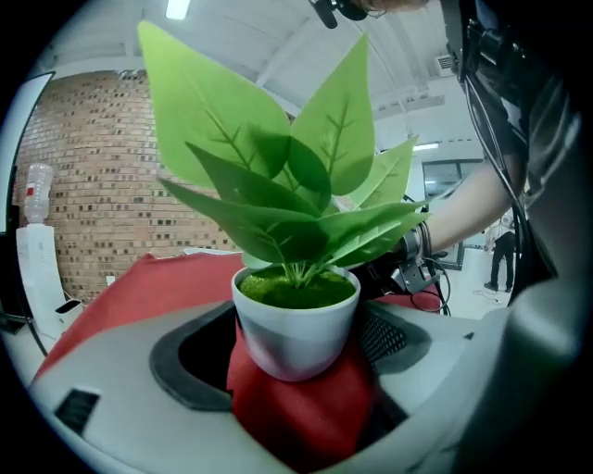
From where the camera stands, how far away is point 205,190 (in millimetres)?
1269

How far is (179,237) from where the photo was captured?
1148 millimetres

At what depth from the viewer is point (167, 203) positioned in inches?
41.12

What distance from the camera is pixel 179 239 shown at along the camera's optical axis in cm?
115.0

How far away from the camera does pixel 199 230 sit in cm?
127.5

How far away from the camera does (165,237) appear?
3.478ft

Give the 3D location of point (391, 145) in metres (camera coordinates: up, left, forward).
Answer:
(2.525, -2.638, 3.101)

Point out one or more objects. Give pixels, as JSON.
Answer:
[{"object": "flower pot", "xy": [296, 325]}]

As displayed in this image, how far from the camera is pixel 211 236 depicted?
1359 millimetres

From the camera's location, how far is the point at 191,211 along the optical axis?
120.3 centimetres
